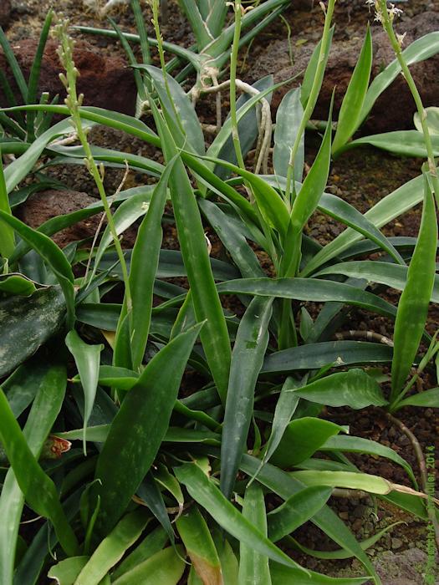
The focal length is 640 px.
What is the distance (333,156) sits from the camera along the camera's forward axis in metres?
1.51

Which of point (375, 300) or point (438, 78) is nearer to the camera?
point (375, 300)

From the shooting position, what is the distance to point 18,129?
1494mm

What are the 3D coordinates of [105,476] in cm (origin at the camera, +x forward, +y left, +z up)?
(88, 16, -25)

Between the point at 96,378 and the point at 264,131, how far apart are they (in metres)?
0.78

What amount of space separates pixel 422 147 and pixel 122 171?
0.68m

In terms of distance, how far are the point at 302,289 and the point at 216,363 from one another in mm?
193

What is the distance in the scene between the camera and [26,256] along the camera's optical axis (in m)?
1.17

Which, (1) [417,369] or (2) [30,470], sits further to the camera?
(1) [417,369]

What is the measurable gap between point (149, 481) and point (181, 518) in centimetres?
7

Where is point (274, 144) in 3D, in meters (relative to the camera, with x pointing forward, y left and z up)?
(1.33, -0.11, 0.31)

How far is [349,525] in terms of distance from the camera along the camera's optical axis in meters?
1.03

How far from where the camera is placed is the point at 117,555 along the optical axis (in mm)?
856

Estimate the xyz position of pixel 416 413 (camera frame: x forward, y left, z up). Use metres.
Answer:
(1.18, -0.36, -0.22)

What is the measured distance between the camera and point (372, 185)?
153 cm

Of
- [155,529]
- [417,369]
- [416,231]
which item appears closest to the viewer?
[155,529]

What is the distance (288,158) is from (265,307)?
38 cm

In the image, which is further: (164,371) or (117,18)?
(117,18)

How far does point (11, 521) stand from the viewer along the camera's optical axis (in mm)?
771

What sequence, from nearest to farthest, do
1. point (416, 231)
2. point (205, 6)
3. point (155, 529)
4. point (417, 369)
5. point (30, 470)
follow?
point (30, 470) → point (155, 529) → point (417, 369) → point (416, 231) → point (205, 6)

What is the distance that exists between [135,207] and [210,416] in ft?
1.31

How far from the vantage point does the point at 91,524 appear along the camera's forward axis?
85cm

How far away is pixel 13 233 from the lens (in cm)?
118
